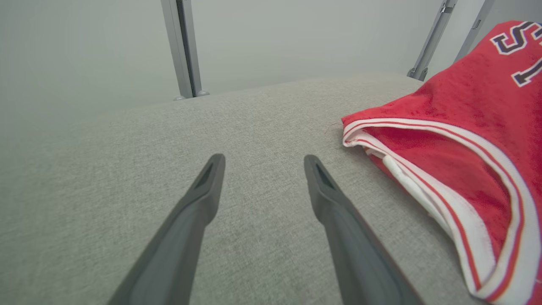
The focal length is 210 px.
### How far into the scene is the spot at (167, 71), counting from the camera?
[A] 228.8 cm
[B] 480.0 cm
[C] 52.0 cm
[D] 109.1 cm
C

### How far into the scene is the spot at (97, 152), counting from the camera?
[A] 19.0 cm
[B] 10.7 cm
A

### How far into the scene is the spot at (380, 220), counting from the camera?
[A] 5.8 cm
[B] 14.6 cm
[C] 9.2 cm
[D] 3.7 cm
B

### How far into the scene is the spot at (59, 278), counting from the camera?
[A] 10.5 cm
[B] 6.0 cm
A

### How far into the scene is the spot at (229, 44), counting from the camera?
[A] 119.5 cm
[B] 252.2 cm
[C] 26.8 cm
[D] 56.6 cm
D

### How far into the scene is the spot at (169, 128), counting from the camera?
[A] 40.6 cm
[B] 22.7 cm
B

